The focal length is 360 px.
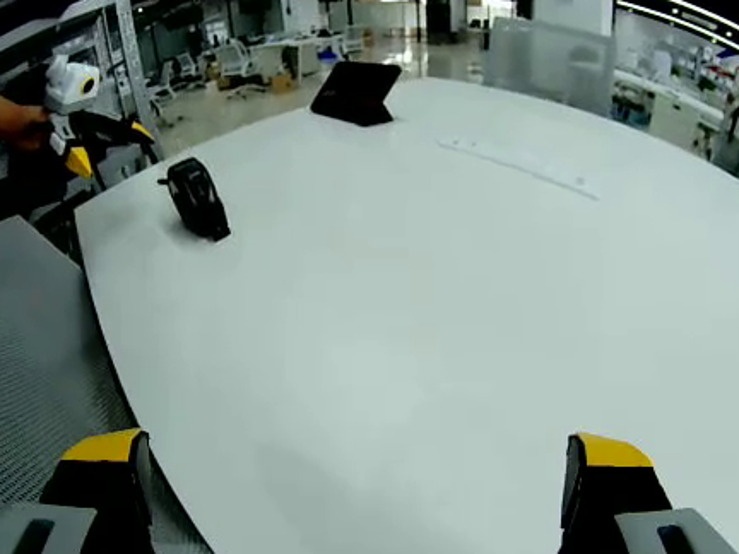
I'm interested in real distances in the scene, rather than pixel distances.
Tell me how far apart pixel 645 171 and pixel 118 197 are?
98.6 cm

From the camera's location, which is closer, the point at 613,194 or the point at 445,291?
the point at 445,291

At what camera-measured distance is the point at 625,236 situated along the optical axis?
0.371 m

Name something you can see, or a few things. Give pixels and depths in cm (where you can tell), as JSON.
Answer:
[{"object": "tape measure", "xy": [195, 194], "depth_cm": 39.2}, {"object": "mesh chair", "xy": [14, 390]}]

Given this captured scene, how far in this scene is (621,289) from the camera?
30.8 centimetres

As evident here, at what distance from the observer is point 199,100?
3.939 m

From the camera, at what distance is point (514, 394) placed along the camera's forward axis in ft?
0.794

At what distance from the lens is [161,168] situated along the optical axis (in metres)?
0.614

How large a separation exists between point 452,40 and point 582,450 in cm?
635.1

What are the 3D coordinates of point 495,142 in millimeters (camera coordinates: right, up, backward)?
(227, 238, -591)

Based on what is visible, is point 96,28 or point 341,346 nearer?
point 341,346

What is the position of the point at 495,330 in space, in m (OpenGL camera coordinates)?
(0.104, -0.045, -0.286)

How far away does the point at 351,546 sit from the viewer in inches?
6.67

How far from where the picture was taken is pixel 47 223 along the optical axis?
832 mm

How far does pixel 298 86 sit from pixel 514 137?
4.034 meters

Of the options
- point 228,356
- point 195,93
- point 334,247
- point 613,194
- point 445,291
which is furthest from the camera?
point 195,93

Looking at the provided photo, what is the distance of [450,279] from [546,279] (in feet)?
0.321

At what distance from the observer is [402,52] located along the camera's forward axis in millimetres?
4655
